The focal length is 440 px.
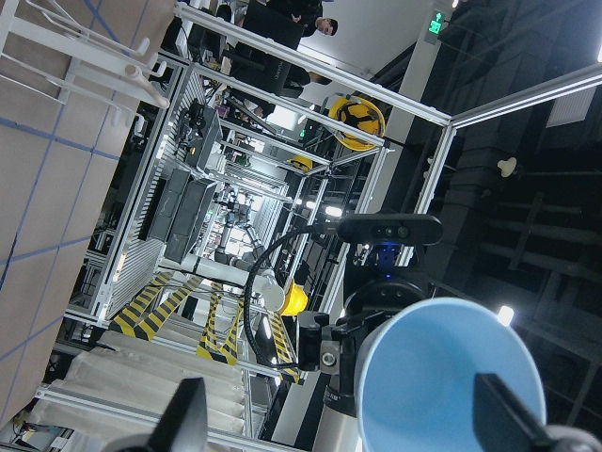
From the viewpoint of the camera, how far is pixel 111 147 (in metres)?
1.138

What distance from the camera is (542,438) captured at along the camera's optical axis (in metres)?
0.108

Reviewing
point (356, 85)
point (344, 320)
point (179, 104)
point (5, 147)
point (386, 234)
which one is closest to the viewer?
point (344, 320)

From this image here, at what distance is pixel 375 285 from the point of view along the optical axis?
1.094 feet

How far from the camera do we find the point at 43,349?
119.6 cm

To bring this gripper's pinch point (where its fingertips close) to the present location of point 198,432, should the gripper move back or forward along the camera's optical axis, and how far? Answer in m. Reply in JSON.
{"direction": "back", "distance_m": 0.024}

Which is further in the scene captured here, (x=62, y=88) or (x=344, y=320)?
(x=62, y=88)

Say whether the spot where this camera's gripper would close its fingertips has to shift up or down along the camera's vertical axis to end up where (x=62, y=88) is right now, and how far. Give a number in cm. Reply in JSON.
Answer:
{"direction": "up", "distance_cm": 30.1}

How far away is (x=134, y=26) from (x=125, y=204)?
0.894 metres

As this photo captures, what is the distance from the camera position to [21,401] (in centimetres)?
115.3

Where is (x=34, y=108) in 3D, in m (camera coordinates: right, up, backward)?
(-0.432, 0.191, -0.698)

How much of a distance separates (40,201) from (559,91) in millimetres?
1048

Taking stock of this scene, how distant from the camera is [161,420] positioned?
0.392 feet

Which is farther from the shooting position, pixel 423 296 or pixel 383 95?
pixel 383 95

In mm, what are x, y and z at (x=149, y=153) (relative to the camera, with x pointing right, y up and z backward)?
(-603, 292, -1704)

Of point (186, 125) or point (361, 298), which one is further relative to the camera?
point (186, 125)

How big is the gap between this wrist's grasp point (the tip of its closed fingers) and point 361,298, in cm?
17.3

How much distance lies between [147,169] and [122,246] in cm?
32.3

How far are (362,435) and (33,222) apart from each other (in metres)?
0.837

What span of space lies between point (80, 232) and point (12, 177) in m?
0.456

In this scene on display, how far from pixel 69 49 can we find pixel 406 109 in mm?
954

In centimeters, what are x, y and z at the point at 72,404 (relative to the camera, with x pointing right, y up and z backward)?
(-71.4, -54.6, -134.6)

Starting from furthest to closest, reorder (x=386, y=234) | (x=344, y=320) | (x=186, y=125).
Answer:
(x=186, y=125)
(x=386, y=234)
(x=344, y=320)

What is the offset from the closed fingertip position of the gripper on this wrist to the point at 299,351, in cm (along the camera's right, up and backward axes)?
(-1.5, -2.2, -12.1)

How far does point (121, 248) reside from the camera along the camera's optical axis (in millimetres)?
1751

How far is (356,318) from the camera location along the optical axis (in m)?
0.307

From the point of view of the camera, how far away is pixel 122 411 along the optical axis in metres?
1.407
